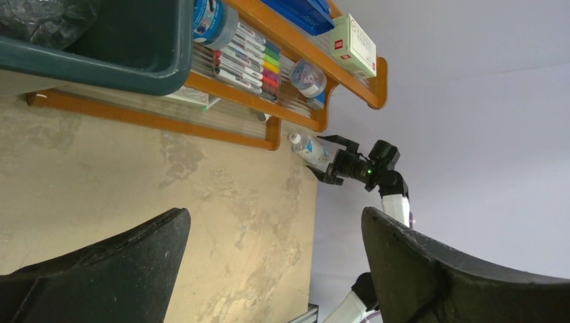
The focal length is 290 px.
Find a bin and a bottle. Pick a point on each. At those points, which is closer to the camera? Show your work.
Bin: pixel (129, 56), depth ~ 17.8 cm
Bottle: pixel (307, 148), depth ~ 83.1 cm
Compare the depths: 17.8 < 83.1
Closer: bin
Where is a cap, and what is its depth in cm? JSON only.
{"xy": [294, 137], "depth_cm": 83.1}
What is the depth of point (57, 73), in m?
0.114
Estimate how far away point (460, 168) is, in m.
0.787
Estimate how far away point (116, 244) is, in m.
0.092
